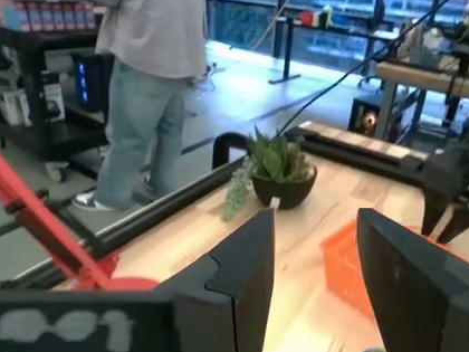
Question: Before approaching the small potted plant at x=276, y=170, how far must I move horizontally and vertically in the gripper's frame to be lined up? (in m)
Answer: 0.027 meters to the left, 0.128 meters down

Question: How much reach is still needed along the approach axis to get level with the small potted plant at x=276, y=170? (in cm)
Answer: 37.4 centimeters

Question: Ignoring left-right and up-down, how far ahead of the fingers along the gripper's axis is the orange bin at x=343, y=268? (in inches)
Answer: 8.9 inches

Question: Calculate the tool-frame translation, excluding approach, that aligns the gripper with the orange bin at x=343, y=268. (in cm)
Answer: 4.9 centimeters to the right, 18.1 centimeters down

